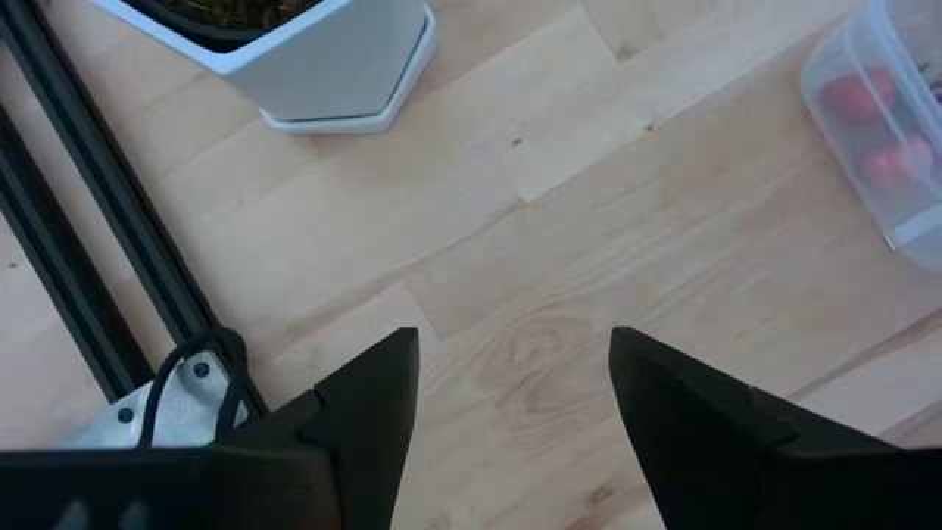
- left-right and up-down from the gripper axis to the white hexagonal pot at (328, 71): Left: 8 centimetres; up: 7 centimetres
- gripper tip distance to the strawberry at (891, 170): 27 centimetres
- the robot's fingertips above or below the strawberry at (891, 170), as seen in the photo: Below
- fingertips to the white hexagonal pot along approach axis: 14 centimetres
